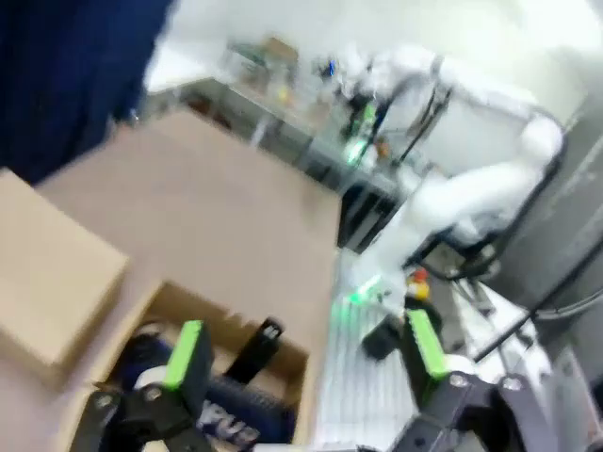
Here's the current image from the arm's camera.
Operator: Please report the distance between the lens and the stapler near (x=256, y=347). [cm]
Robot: 39.1 cm
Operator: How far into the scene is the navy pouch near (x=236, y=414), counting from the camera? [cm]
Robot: 33.6 cm
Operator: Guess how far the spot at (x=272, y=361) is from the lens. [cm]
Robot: 48.3 cm
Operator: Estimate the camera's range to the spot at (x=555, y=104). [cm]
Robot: 263.3 cm
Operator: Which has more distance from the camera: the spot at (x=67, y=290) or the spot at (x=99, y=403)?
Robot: the spot at (x=67, y=290)
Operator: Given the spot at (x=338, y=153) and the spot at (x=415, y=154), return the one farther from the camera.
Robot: the spot at (x=415, y=154)
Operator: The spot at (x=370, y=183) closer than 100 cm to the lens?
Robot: no
